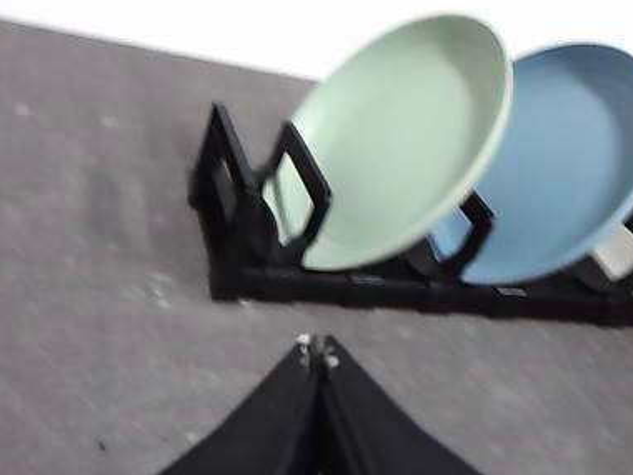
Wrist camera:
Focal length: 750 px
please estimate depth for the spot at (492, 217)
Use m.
0.486 m
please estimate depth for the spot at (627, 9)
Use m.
0.909 m
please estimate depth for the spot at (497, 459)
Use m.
0.416 m
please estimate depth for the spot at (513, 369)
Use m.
0.492 m
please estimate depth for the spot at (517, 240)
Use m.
0.511 m
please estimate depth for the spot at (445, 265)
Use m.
0.517 m
